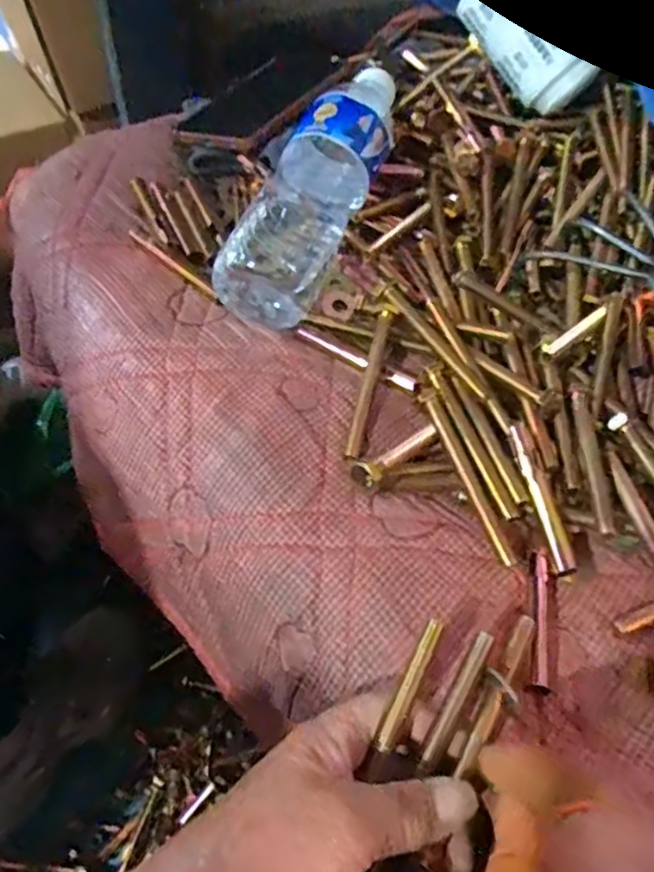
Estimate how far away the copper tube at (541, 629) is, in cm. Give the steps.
Endpoints: (541, 550), (540, 690)
Physical size ≈ 6.5 cm
Size in pixels = √((541 − 540)² + (690 − 550)²) = 140 px
Focal length ≈ 640 px
Distance from the camera = focal length × physical size ÷ size in pixels = 640 × 6.5 ÷ 140 = 29.7 cm
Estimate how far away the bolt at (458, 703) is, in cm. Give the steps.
Endpoints: (487, 632), (422, 775)
Physical size ≈ 6.4 cm
Size in pixels = √((487 − 422)² + (775 − 632)²) = 157 px
Distance from the camera = focal length × physical size ÷ size in pixels = 640 × 6.4 ÷ 157 = 26.1 cm
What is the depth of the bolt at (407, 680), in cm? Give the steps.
Endpoints: (437, 619), (379, 752)
Physical size ≈ 5.9 cm
Size in pixels = √((437 − 379)² + (752 − 619)²) = 145 px
Distance from the camera = focal length × physical size ÷ size in pixels = 640 × 5.9 ÷ 145 = 26.0 cm
